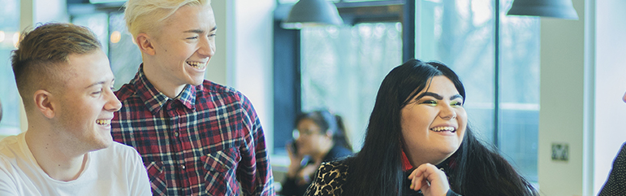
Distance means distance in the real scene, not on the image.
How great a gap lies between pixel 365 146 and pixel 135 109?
25.2 inches

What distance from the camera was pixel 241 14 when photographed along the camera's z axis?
7.92 metres

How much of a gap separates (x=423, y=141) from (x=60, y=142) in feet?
2.88

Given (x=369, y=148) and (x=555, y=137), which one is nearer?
(x=369, y=148)

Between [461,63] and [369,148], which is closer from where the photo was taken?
[369,148]

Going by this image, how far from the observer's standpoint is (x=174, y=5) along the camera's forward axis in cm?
258

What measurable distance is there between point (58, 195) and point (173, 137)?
622mm

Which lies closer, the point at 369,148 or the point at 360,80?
the point at 369,148

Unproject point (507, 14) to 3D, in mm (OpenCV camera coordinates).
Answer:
(906, -389, 4760)

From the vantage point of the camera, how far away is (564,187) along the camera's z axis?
588 centimetres

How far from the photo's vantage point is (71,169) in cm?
215

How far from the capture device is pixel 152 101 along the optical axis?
268 centimetres

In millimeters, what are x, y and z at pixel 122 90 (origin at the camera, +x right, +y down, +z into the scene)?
(-527, -20, 2757)

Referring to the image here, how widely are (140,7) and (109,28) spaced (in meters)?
7.18

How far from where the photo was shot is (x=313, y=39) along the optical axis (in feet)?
26.4

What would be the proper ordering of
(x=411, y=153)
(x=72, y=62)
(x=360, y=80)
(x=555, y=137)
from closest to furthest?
1. (x=72, y=62)
2. (x=411, y=153)
3. (x=555, y=137)
4. (x=360, y=80)

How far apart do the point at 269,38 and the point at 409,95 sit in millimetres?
5717

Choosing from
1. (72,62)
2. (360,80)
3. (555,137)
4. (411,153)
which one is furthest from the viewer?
(360,80)

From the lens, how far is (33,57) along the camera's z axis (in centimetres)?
216

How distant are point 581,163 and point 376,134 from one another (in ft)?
11.5

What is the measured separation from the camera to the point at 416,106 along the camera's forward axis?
2.47 meters

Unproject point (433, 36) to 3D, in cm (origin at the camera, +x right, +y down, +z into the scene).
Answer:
(84, -43, 711)

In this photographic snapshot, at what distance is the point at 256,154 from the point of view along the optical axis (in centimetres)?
292
